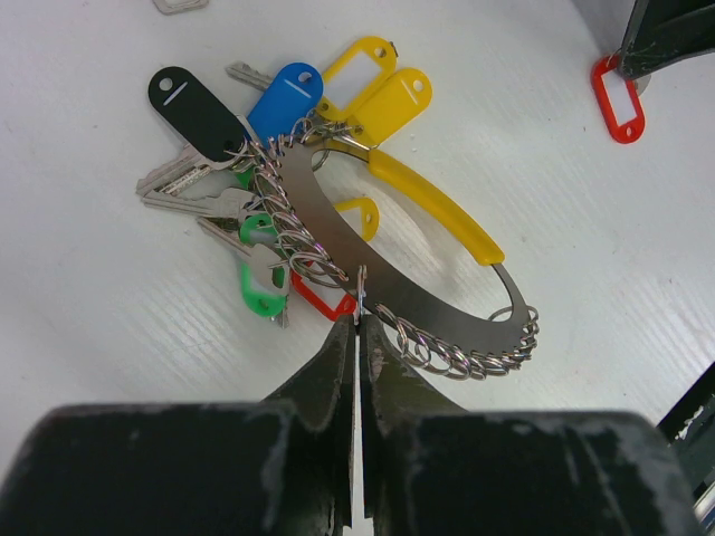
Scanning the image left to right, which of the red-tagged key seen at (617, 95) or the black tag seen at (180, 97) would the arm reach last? the red-tagged key
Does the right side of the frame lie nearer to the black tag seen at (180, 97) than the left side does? no
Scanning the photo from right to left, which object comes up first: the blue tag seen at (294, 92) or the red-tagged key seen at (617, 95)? the red-tagged key
